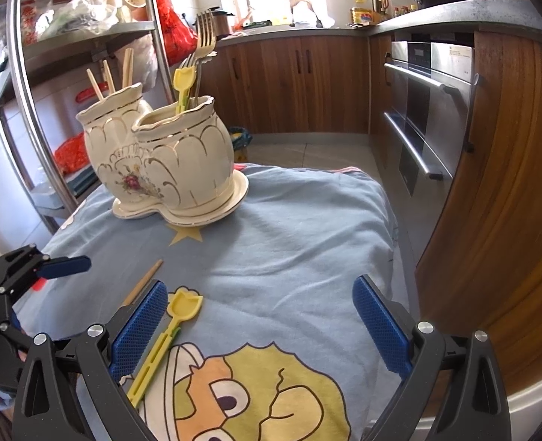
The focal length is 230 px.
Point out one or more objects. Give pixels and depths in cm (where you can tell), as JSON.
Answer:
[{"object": "white holder", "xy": [170, 162], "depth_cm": 16.8}, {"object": "wooden chopstick", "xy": [144, 283]}]

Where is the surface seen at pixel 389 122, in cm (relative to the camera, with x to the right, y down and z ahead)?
(44.7, -36.3, 73.3)

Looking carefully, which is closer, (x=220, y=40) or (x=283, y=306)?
(x=283, y=306)

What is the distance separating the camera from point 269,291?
0.168 meters

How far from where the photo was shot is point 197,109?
0.532ft

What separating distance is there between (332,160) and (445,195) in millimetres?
961

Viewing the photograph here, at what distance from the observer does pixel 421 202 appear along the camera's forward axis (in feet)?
1.890

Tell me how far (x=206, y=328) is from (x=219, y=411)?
6.2cm

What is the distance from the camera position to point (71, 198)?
398mm

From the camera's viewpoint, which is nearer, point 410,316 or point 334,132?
point 410,316

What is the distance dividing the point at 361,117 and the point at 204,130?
1416mm

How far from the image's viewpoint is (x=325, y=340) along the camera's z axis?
0.132m

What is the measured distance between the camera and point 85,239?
0.232 metres

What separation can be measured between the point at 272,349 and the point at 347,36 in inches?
58.21

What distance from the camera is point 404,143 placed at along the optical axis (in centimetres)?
58.7

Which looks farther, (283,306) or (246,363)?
(283,306)

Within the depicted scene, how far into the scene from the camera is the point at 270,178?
0.266m

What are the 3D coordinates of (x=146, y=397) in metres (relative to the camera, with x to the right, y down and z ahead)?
(-0.082, 0.121, 0.104)
